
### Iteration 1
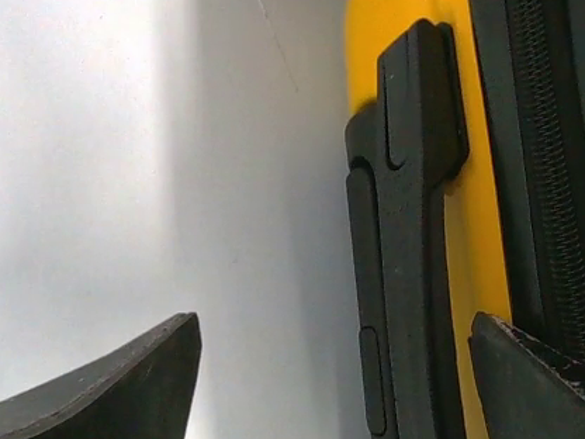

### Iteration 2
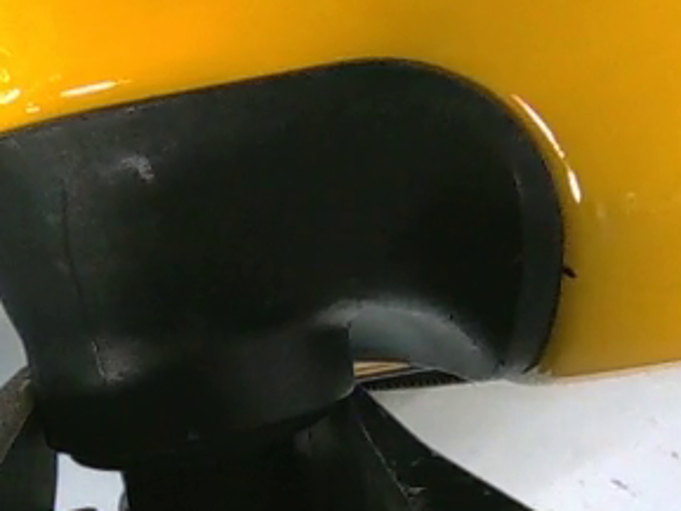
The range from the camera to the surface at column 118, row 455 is 12cm.
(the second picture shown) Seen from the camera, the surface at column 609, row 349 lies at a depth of 14cm.
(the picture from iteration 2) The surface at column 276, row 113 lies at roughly 12cm from the camera.
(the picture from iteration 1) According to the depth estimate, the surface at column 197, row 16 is 24cm from the camera.
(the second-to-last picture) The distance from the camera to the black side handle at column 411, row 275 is 15cm.
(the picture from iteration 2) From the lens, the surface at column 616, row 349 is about 14cm away.
